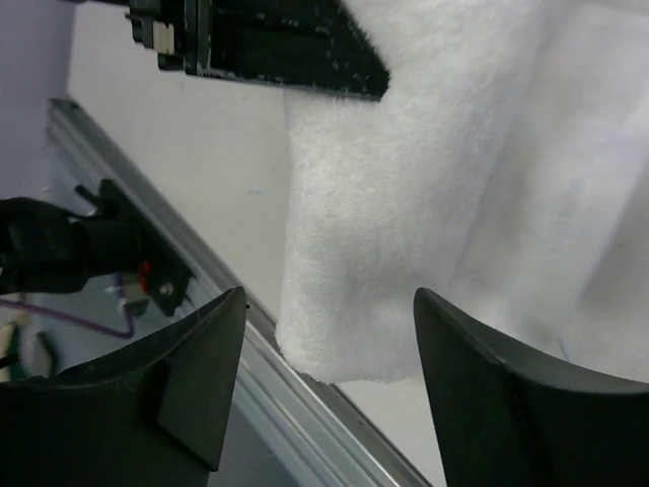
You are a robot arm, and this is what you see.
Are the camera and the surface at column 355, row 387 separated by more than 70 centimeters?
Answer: no
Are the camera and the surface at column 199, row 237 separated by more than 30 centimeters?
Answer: yes
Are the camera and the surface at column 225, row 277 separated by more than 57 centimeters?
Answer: no
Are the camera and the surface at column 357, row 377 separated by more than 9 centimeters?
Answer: yes
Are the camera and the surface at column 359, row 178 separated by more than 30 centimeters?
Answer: no
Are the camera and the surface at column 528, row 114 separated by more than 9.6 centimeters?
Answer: yes
